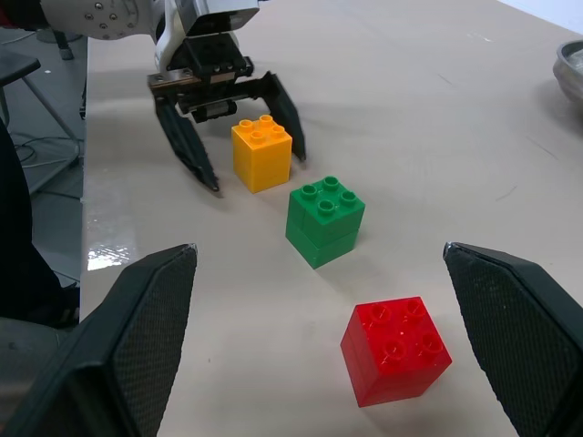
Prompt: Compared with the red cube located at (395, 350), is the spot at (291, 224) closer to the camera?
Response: no

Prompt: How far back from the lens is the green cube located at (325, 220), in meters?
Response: ~0.184 meters

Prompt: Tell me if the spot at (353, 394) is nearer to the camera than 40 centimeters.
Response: yes

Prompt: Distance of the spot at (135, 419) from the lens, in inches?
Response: ~2.4 inches

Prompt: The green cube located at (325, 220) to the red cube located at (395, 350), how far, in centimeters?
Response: ~7.2 centimeters

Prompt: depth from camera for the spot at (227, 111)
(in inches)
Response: ~11.1 inches

